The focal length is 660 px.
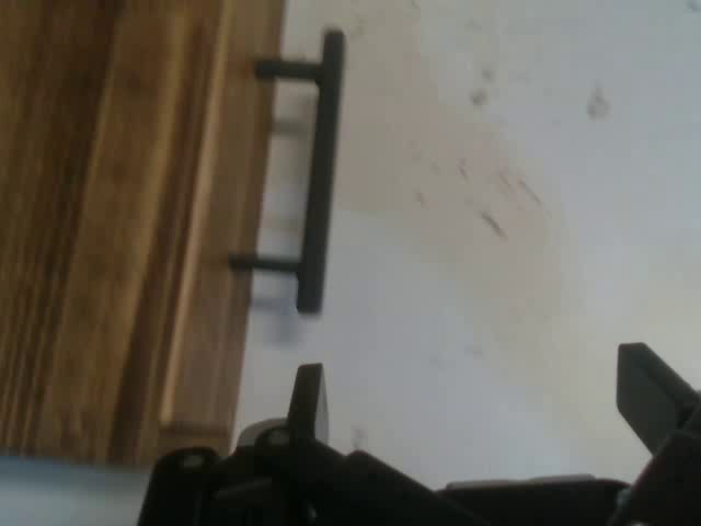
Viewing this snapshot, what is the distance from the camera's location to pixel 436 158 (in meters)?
0.460

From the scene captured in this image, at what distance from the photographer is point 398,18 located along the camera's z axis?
48.4 centimetres

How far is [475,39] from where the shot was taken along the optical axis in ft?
1.569

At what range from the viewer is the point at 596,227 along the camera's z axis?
17.63 inches

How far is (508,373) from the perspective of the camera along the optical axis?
0.428 m

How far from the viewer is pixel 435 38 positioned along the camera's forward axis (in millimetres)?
480

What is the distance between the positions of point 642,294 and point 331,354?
0.208 m

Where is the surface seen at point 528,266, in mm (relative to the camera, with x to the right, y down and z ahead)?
(118, 3, 443)

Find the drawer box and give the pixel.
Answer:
(111, 219)

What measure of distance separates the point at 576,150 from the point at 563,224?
0.054 metres

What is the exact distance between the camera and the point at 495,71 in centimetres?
47.2

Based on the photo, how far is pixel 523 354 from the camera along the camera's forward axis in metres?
0.430

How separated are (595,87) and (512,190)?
9.6 cm

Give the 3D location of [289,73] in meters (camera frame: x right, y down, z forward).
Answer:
(-0.038, -0.117, 0.413)

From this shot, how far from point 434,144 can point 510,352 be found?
5.97 inches
